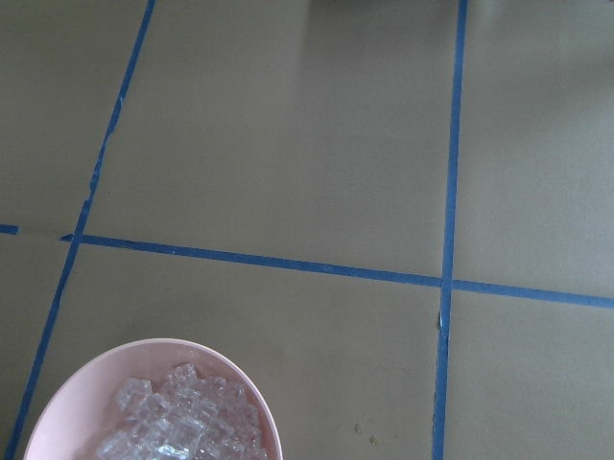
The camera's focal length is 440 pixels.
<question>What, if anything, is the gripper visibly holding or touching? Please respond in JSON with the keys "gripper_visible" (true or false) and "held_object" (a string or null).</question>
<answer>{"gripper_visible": false, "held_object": null}</answer>
<question>Which is nearer to the camera, would you say: pixel (x=92, y=214) or pixel (x=306, y=441)? Return JSON.</question>
<answer>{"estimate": "pixel (x=306, y=441)"}</answer>
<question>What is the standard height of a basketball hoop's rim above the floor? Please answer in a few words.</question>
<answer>Ten feet (about 3.05 metres).</answer>
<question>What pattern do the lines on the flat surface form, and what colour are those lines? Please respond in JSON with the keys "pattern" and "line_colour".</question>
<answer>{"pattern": "grid", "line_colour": "blue"}</answer>
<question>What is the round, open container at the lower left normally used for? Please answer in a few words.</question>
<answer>Holding food or small items.</answer>
<question>how far away is the ice near (x=183, y=426) from the camera in this shot
In centimetres, please. Return JSON.</question>
<answer>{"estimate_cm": 38}</answer>
